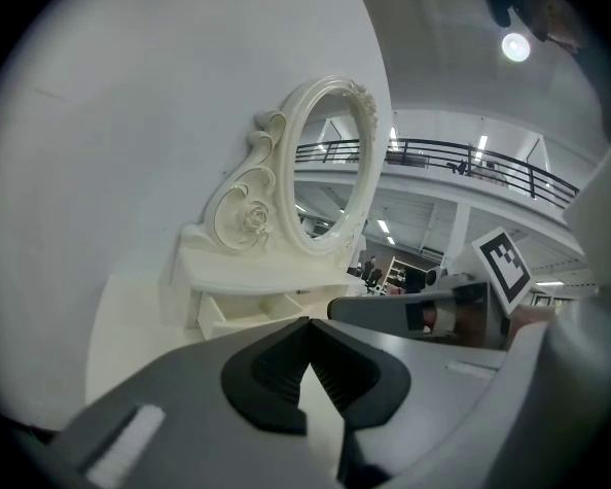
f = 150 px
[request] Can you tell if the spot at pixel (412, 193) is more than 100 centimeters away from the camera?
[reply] yes
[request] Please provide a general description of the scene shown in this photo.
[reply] The photo shows a white dressing table with an ornate oval mirror and an open drawer, viewed from behind a dark gripper. A plain pale wall stands to the left. To the right is a large bright interior with an upper level bordered by a dark railing.
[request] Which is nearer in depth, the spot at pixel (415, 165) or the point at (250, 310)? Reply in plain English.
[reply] The point at (250, 310) is in front.
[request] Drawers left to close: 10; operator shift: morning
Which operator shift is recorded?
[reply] The recorded operator shift is morning.
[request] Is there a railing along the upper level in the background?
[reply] Yes, there is.
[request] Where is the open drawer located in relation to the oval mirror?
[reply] The open drawer is below the oval mirror.
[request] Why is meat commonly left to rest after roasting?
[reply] Resting allows the juices to redistribute, so that less liquid is lost when the meat is carved.
